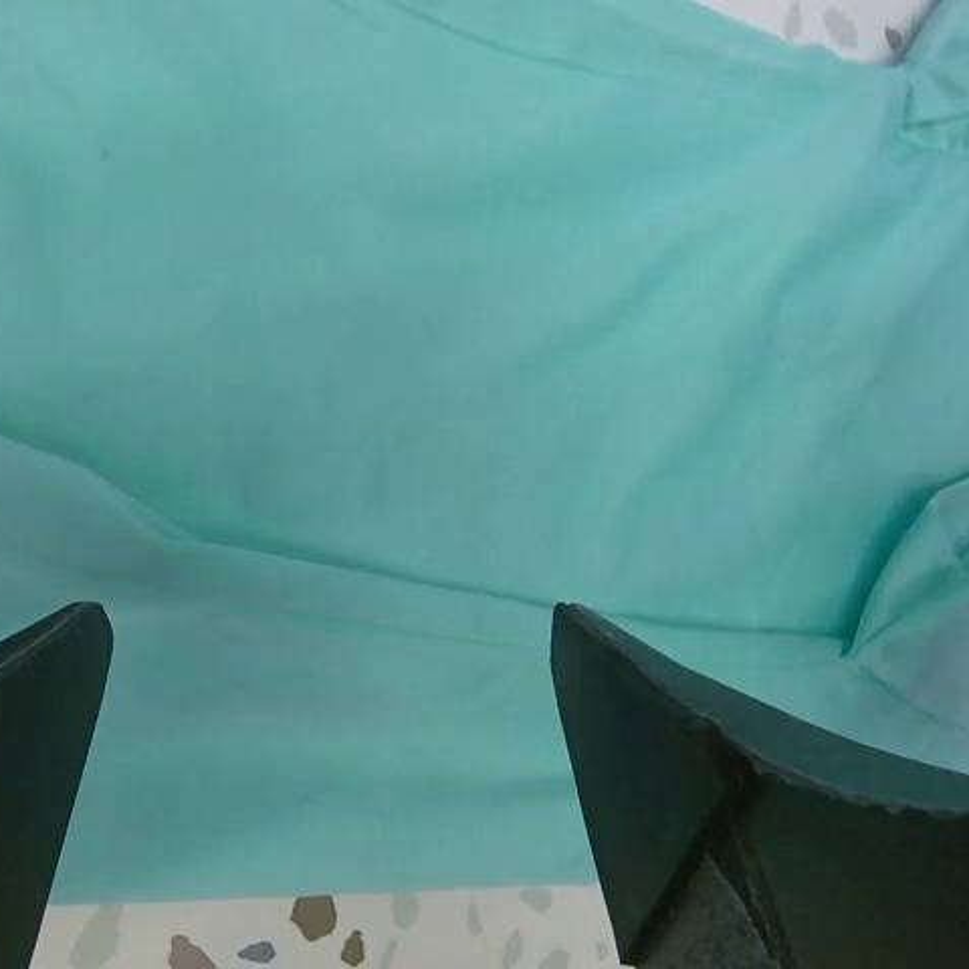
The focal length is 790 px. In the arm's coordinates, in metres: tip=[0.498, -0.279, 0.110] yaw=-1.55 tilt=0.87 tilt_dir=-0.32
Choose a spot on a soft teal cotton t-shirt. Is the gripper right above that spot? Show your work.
Soft teal cotton t-shirt: at (328, 338)
Spot straight below the gripper: (225, 561)
Error right in the picture: about 0.031 m
Error up in the picture: about 0.067 m
Picture right, in the arm's axes = (cos(yaw), sin(yaw)) = (cos(-1.55), sin(-1.55)) = (0.021, -1.000)
Picture up, in the arm's axes = (-sin(yaw), cos(yaw)) = (1.000, 0.021)
Move = error right * picture right + error up * picture up = 0.031 * (0.021, -1.000) + 0.067 * (1.000, 0.021) = (0.068, -0.030) m
Target = tip + move = (0.498, -0.279) + (0.068, -0.030) = (0.566, -0.309) m
Length of the move = sqrt(0.068^2 + (-0.030)^2) = 0.074 m
Lined up (within 0.02 m)? 0.074 >= 0.02, so no
